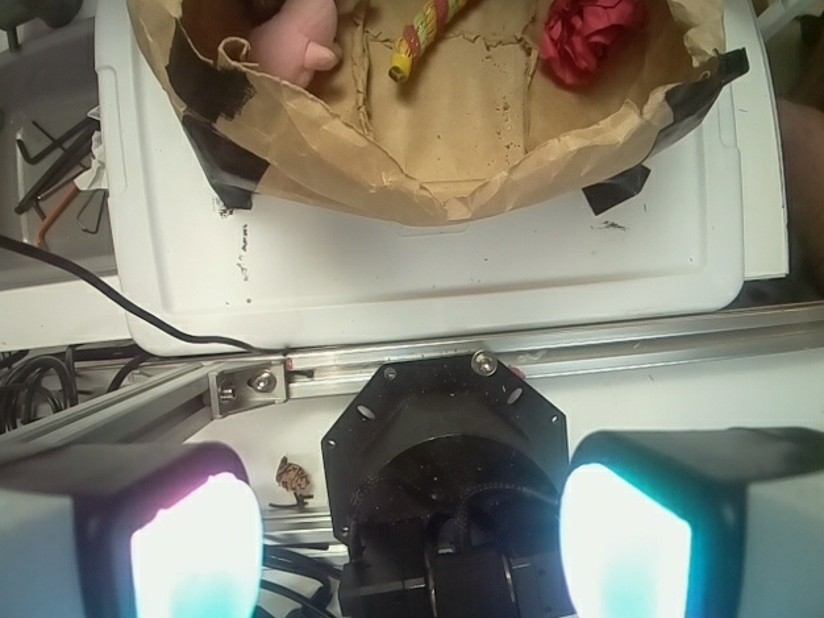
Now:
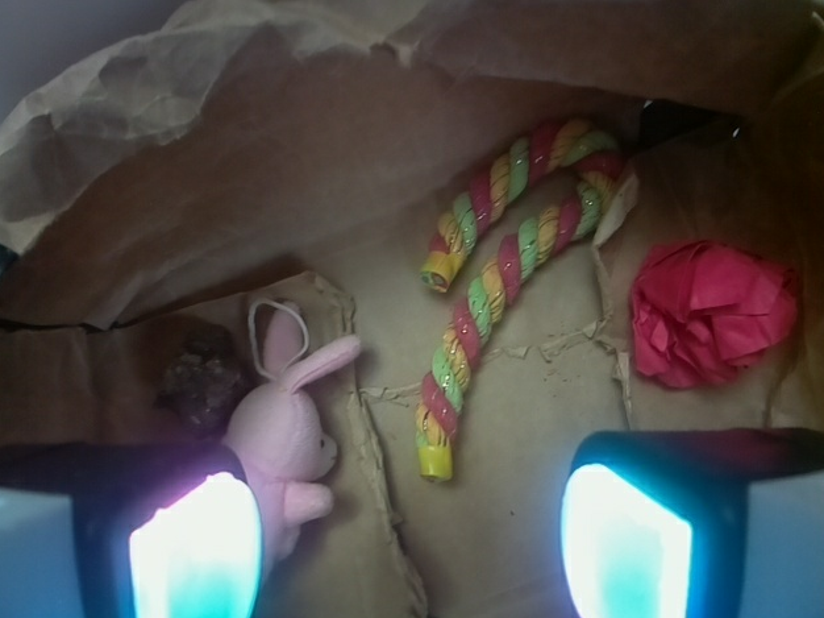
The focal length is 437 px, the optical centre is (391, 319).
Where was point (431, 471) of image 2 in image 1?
[397, 65]
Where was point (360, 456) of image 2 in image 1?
[354, 63]
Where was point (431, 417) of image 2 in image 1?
[404, 40]
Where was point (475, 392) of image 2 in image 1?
[436, 54]
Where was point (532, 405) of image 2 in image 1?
[469, 71]
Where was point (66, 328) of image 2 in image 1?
out of view
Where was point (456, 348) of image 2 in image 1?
[431, 8]
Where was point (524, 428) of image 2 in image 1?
[460, 84]
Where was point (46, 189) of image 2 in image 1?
out of view
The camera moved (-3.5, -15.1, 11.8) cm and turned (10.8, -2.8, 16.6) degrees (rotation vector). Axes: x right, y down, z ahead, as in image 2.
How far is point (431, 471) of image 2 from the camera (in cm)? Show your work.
Match in image 1: (397, 65)
Lens distortion: small
With the camera's turn undone = (397, 65) rotated by (-10.8, 2.8, -16.6) degrees = (361, 170)
Shift in y = 170 − 471 = -301 px
Pixels from centre = 170 − 319 = -149 px
Depth = (focal length × move down − pixels from centre × move ahead) ÷ shift = (437 × (-15.1) − (-149) × 11.8) ÷ (-301) = (-6598.7 − (-1758.2)) ÷ (-301) = -4840.5 ÷ (-301) = 16.1 cm
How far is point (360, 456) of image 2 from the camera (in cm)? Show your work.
Match in image 1: (354, 63)
Lens distortion: small
With the camera's turn undone = (354, 63) rotated by (-10.8, 2.8, -16.6) degrees = (323, 180)
Shift in y = 180 − 456 = -276 px
Pixels from centre = 180 − 319 = -139 px
Depth = (focal length × move down − pixels from centre × move ahead) ÷ shift = (437 × (-15.1) − (-139) × 11.8) ÷ (-276) = (-6598.7 − (-1640.2)) ÷ (-276) = -4958.5 ÷ (-276) = 18.0 cm
